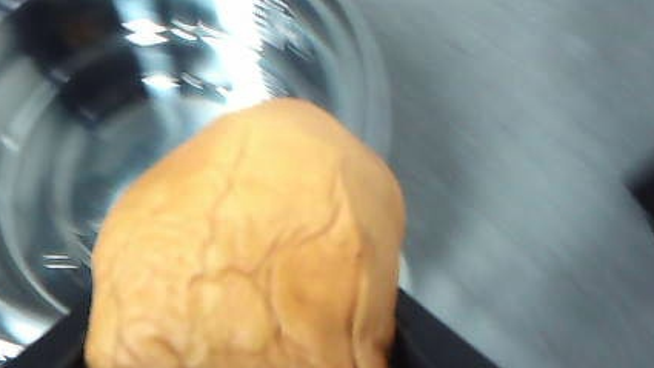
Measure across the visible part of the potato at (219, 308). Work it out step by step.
Physical size ~ 4.4 cm
Endpoints: (92, 301), (395, 319)
Apparent size = sqrt((395 - 92)**2 + (319 - 301)**2) = 304 px
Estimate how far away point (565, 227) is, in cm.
42.7
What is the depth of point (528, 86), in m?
0.464
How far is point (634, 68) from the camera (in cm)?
46.3
